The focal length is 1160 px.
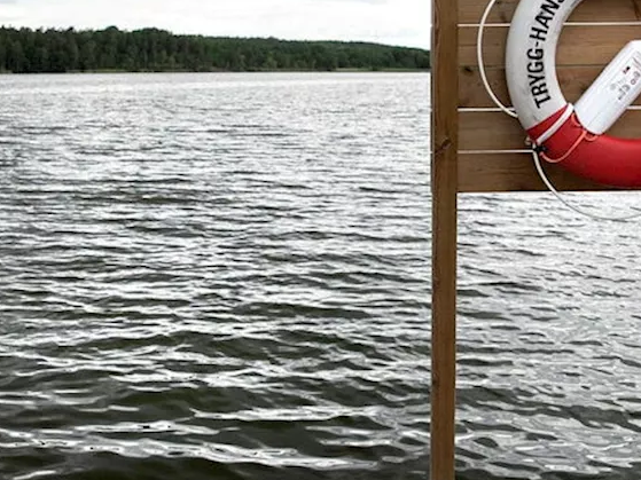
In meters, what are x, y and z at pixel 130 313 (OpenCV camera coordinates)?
(-1.55, 0.60, 9.38)

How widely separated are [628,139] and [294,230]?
10.4 m

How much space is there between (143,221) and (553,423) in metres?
8.89

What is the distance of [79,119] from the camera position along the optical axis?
39.4 metres

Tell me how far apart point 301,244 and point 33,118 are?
29161mm

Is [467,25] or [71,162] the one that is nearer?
[467,25]

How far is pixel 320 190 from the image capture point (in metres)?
18.4

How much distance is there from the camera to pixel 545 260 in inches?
481

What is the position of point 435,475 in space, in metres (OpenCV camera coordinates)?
(0.34, 0.71, 3.50)

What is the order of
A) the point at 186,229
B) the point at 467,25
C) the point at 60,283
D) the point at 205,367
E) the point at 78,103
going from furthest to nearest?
the point at 78,103 > the point at 186,229 > the point at 60,283 > the point at 205,367 > the point at 467,25

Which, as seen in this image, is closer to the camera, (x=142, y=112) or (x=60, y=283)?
(x=60, y=283)

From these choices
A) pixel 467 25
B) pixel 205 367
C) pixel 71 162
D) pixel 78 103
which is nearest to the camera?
pixel 467 25

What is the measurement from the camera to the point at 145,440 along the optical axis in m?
6.34

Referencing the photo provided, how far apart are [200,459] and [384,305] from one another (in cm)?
391

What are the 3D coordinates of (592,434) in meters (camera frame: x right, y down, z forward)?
(1.52, 1.10, 6.60)

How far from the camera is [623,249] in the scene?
13.2m

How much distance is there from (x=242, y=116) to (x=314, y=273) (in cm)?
3221

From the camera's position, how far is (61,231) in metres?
13.8

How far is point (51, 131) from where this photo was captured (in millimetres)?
33110

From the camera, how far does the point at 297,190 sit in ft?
60.4

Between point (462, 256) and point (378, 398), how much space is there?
5414 mm

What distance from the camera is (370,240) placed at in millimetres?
13234

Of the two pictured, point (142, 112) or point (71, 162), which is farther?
point (142, 112)
